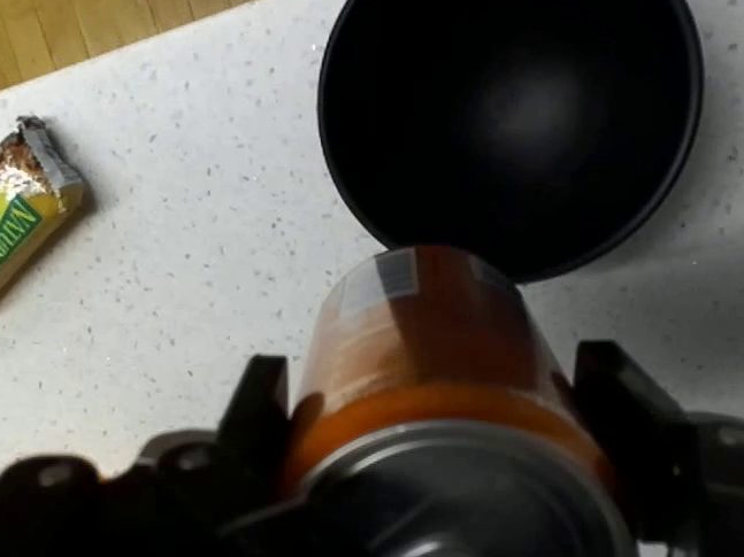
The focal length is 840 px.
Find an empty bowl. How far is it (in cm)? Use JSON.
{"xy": [507, 93], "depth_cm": 33.2}
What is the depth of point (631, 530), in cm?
12.3
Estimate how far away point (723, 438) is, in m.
0.122
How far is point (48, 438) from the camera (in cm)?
41.3
